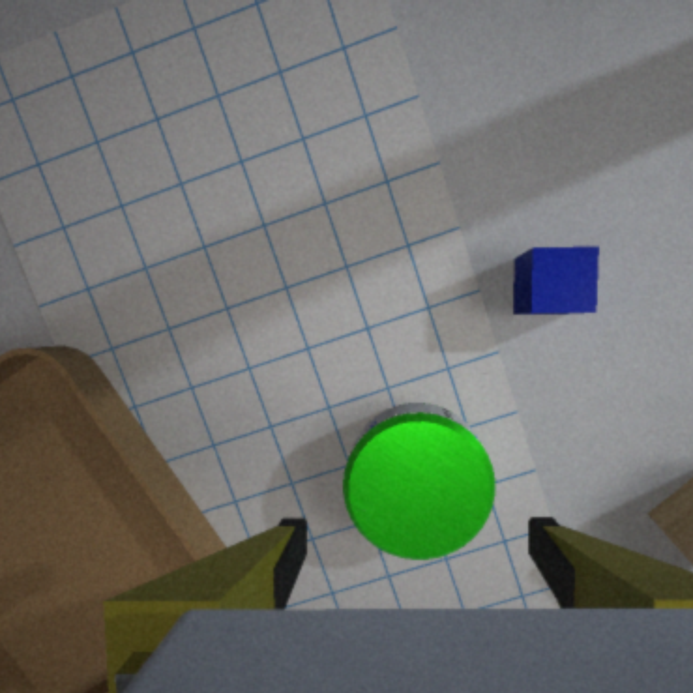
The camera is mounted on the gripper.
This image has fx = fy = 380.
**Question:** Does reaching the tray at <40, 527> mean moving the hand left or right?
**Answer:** Left

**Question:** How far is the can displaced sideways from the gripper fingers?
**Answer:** 0.5 cm to the right

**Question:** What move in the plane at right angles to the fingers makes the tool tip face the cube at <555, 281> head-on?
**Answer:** 7.5 cm to the right and 10.0 cm up

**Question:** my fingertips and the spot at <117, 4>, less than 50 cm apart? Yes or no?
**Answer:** Yes

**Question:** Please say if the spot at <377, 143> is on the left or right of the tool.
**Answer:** Left

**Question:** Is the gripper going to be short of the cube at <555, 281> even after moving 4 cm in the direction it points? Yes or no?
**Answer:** Yes

